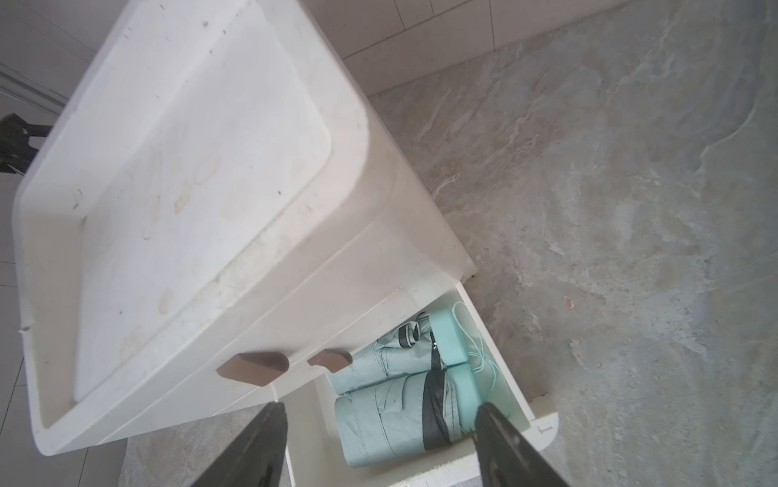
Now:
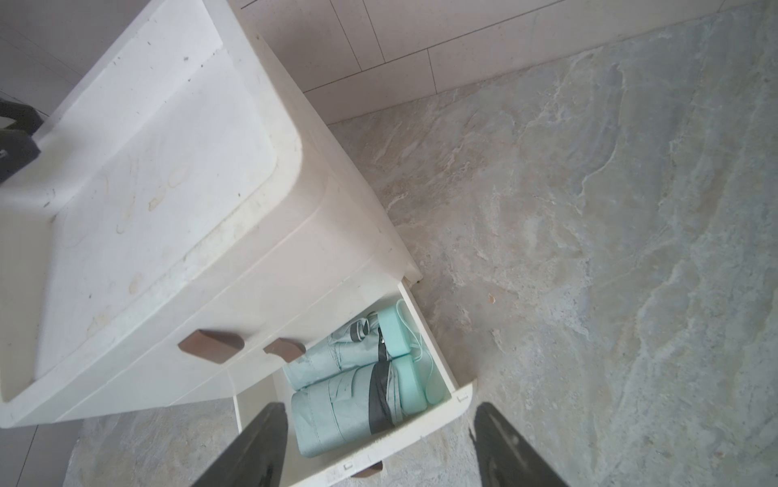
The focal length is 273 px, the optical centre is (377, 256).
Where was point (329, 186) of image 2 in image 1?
[401, 181]
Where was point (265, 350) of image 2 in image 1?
[309, 361]
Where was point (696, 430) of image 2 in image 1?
out of view
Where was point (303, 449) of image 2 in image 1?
[349, 459]
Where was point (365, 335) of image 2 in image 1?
[415, 340]
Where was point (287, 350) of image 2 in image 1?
[333, 361]
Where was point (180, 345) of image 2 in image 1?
[219, 370]
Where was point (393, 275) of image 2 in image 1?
[453, 277]
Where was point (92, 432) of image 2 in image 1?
hidden
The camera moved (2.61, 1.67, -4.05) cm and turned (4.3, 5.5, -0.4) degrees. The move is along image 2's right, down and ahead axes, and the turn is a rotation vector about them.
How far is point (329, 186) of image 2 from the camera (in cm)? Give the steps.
Match in image 1: (401, 181)
Lens distortion: small
With the camera's turn undone = (401, 181) rotated by (-4.3, -5.5, 0.4) degrees = (375, 203)
Parallax in x = 375 - 329 = 46 px
Pixels from centre = 375 - 377 = -2 px
Depth = (focal length * move right - pixels from centre * move ahead) / parallax = (273 * 2.61 - (-2) * (-4.05)) / 46 = (712.53 - 8.1) / 46 = 704.43 / 46 = 15.3 cm
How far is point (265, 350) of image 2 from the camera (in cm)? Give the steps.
Match in image 1: (309, 361)
Lens distortion: small, but non-square pixels can throw off triangulation
Depth ~ 25.4 cm
